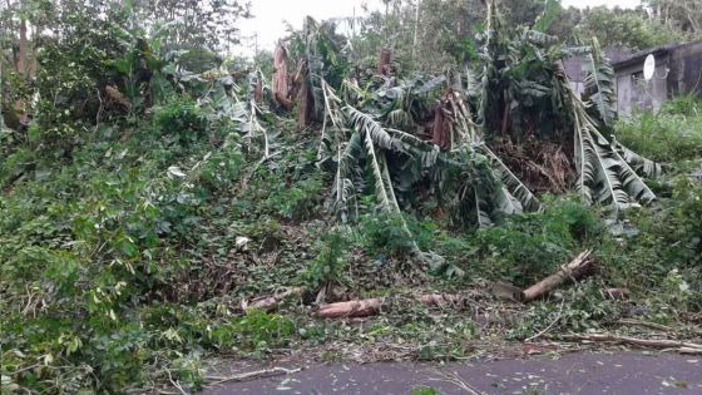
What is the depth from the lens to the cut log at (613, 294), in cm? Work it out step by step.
Opposite edges: (601, 292), (629, 294)
True size across the line of sight ≈ 29.0 cm
Size in the image = sqrt((629 - 601)^2 + (294 - 292)^2) = 28 px
Focal length ≈ 590 px
Depth = focal length * true size / size in the image = 590 * 29.0 / 28 = 611.1 cm
